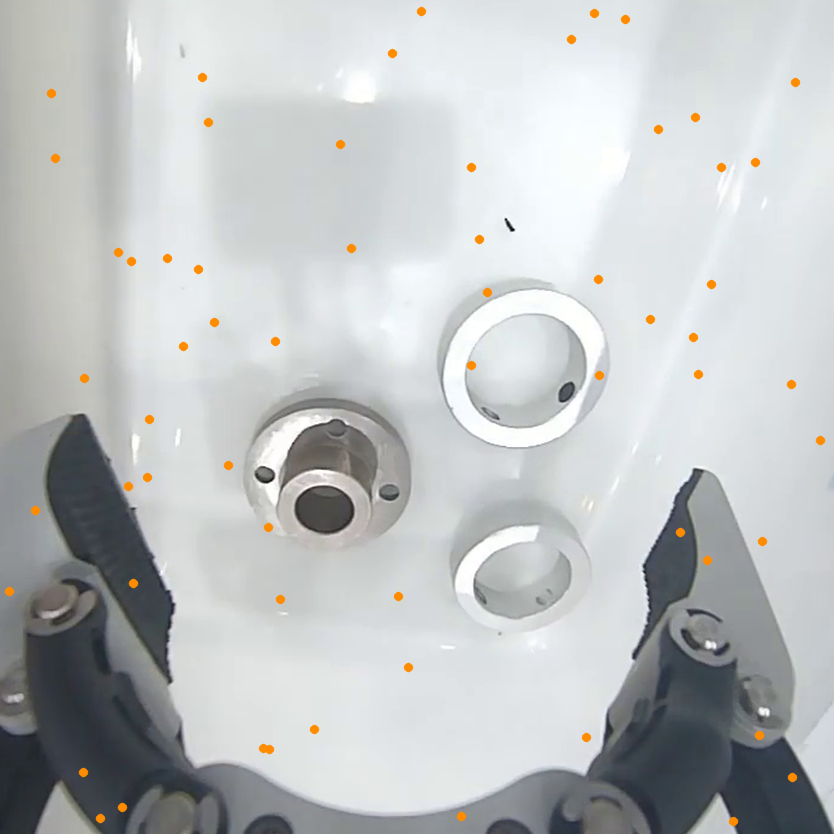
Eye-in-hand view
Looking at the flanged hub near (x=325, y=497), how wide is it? 5.5 centimetres
